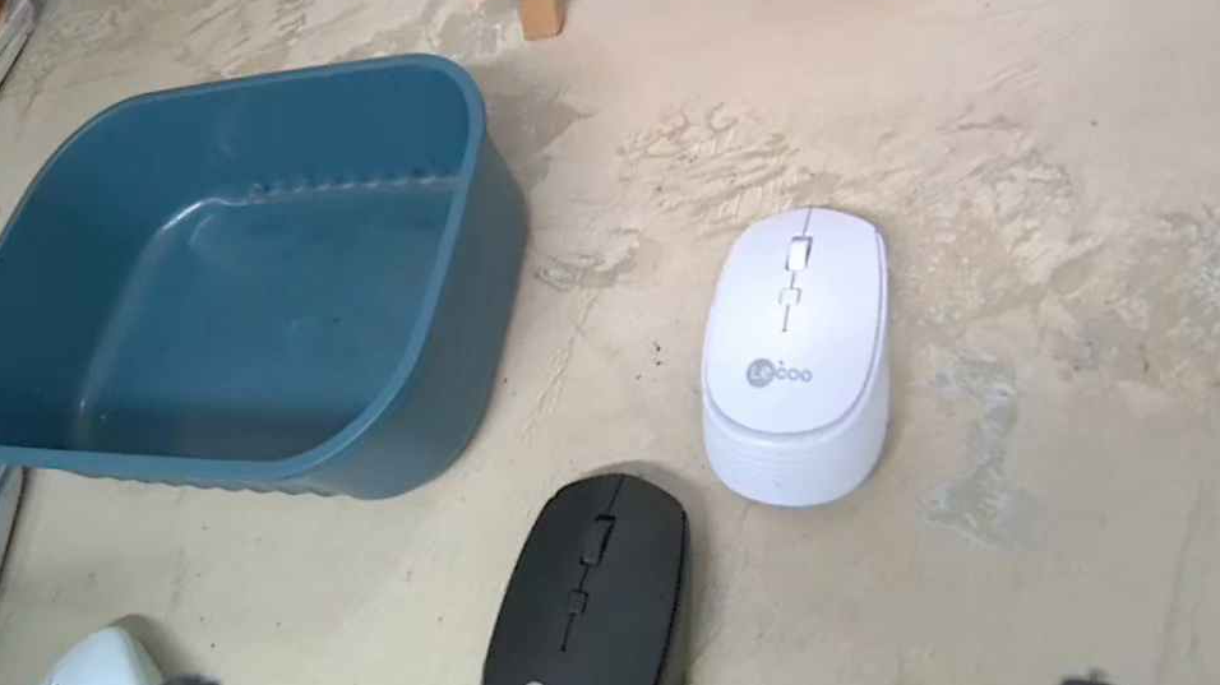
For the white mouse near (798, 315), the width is 5.8 cm.
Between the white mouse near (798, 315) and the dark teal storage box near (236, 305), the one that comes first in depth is the white mouse.
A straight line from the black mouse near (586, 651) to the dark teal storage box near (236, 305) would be 25.3 cm long.
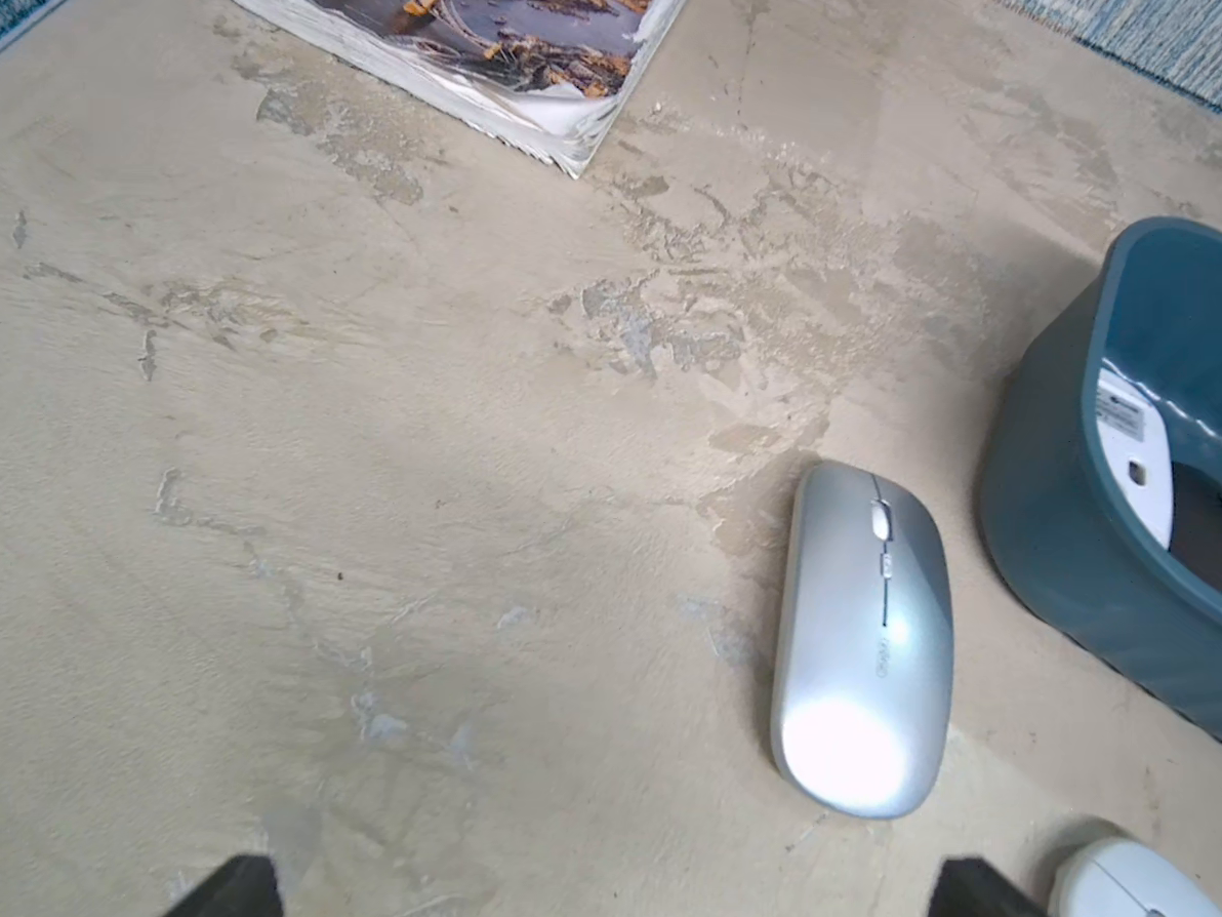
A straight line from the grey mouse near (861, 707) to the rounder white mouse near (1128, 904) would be 9.8 cm long.
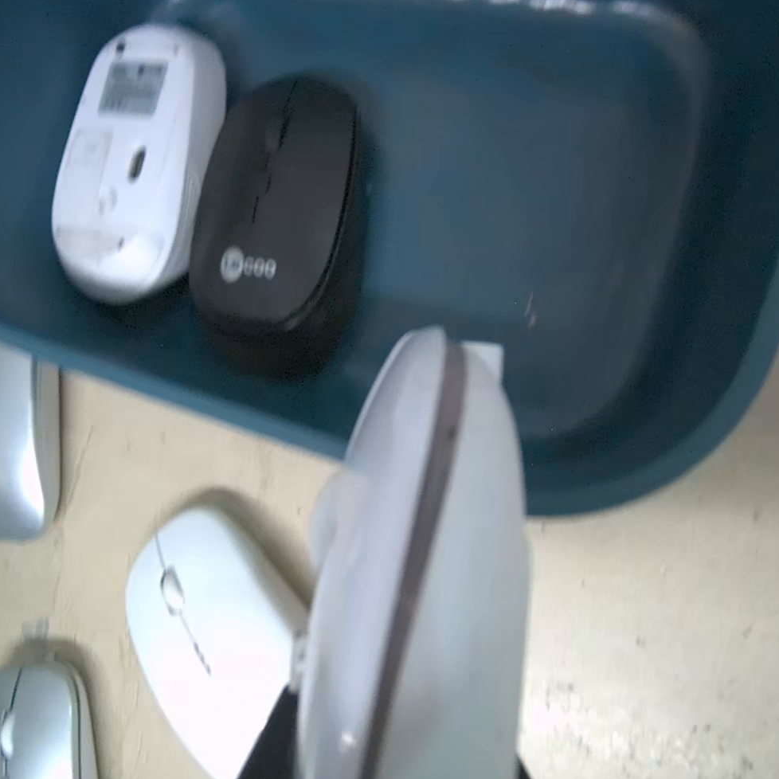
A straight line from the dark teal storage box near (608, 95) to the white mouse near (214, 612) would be 21.4 cm long.
